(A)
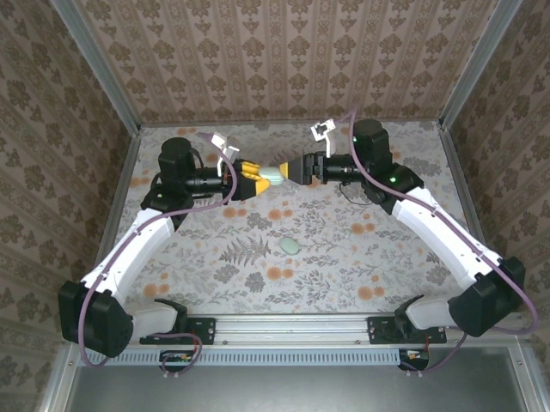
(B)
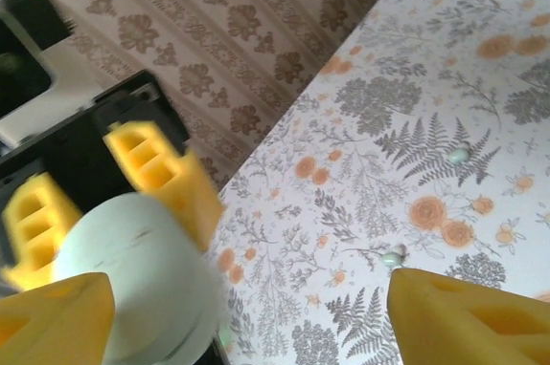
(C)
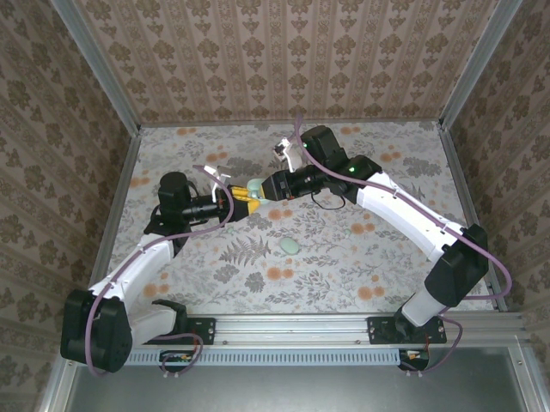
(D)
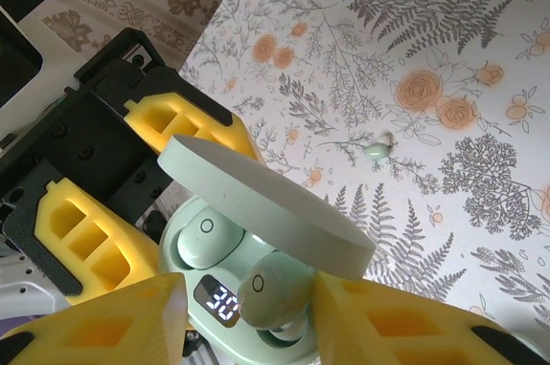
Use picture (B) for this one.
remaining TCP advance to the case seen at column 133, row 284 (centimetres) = 0.6
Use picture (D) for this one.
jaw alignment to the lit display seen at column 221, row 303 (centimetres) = left by 0.8 and down by 1.1
